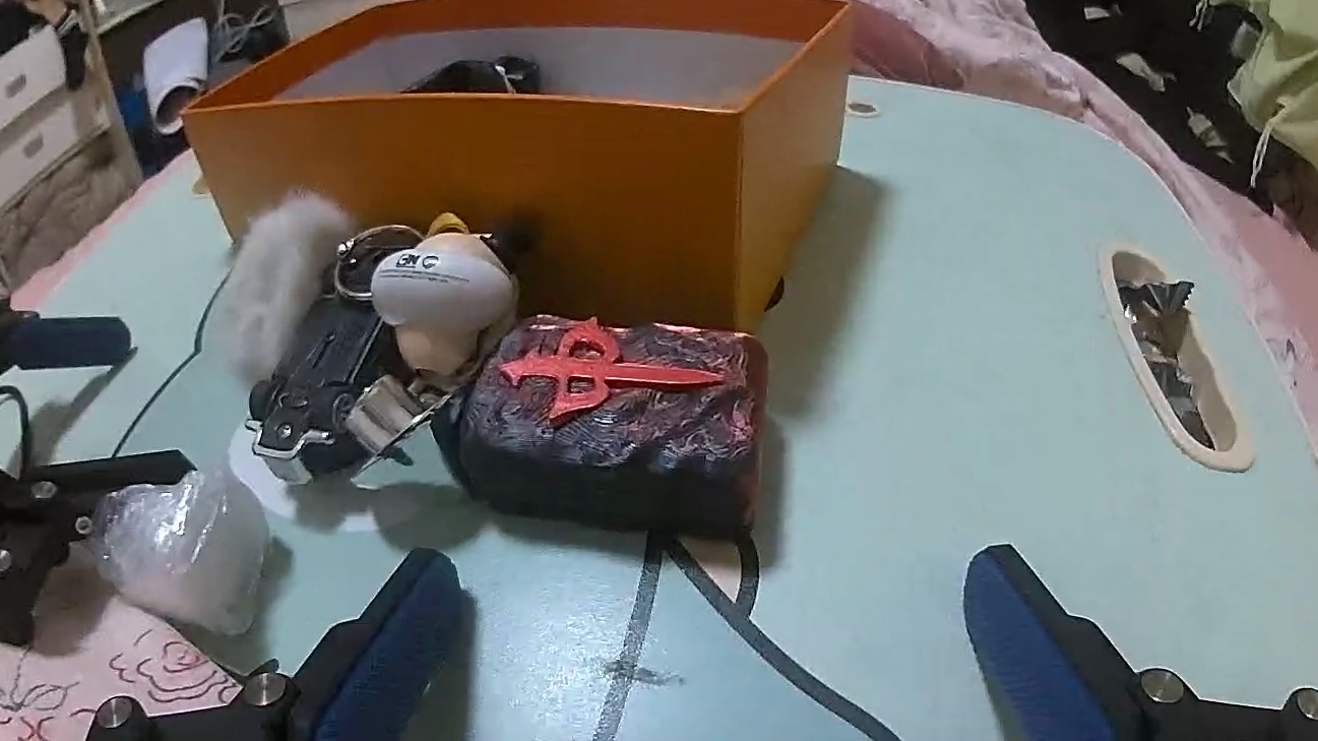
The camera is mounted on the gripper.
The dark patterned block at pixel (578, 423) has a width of 4.0 centimetres.
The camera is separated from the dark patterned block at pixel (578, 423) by 11.4 centimetres.
